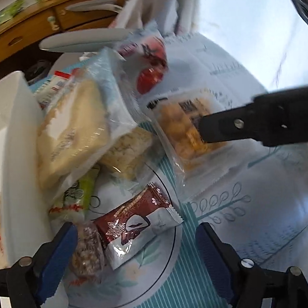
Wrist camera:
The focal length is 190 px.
1. How long would a straight line from the green packet near (78, 196) to the nut bar near (87, 253) be?
6.1 centimetres.
2. Tell me the distance from the viewpoint to the round plate near (151, 285).
14.8 centimetres.
3. What's the z-distance of the big rice-cracker bag near (73, 136) from the camera?
14.6 centimetres.
4. For the green packet near (78, 196) and the nut bar near (87, 253), which is farther from the camera?
The green packet.
5. Which is closer to the camera if you compare pixel (87, 262) and pixel (211, 116)?
Pixel (211, 116).
6. How far from the camera would you say pixel (119, 147) is?
18.9 centimetres.
7. From where this photo was taken, how far away is pixel (292, 210)?
17.9 centimetres.
